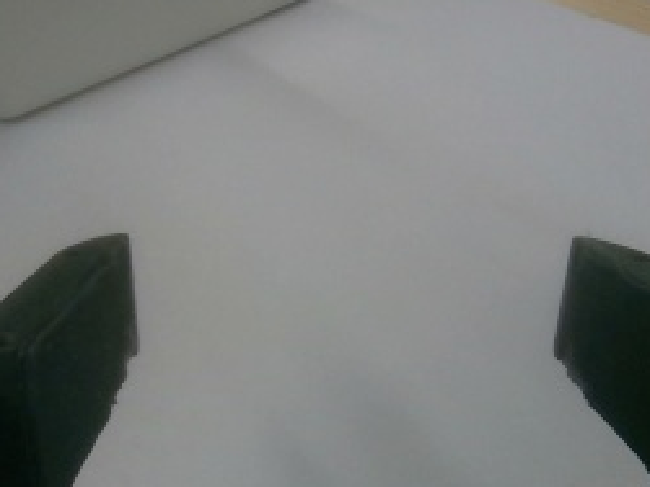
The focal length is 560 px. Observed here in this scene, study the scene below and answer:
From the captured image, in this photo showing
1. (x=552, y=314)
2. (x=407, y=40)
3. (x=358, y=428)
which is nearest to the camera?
(x=358, y=428)

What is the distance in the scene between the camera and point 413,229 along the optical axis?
261mm

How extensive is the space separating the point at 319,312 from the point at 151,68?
231 millimetres

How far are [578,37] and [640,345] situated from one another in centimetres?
35.1

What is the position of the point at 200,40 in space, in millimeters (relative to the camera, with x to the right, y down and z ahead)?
(-87, -143, 386)

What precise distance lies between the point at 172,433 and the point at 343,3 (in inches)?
13.43

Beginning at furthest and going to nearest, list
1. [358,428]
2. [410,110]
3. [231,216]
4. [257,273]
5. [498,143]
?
1. [410,110]
2. [498,143]
3. [231,216]
4. [257,273]
5. [358,428]

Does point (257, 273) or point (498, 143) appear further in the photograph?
point (498, 143)

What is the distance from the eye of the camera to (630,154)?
29.0 centimetres

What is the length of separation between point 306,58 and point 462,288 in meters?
0.207

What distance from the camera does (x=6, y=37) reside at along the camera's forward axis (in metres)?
0.304

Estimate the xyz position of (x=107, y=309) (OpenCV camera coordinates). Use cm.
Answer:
(-3.3, 1.0, 8.4)

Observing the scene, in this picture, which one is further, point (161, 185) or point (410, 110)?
point (410, 110)

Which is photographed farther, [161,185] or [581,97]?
[581,97]

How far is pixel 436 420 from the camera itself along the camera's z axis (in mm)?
199

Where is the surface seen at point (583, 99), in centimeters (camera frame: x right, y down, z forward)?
(14.7, -8.2, 32.5)

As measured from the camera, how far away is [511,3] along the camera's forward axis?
410 millimetres

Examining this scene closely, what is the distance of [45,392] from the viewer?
0.218 ft

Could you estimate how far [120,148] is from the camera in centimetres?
31.3

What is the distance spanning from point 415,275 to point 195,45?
0.249 m

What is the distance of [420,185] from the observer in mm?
281

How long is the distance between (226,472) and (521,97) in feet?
0.851

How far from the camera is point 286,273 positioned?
0.247 meters
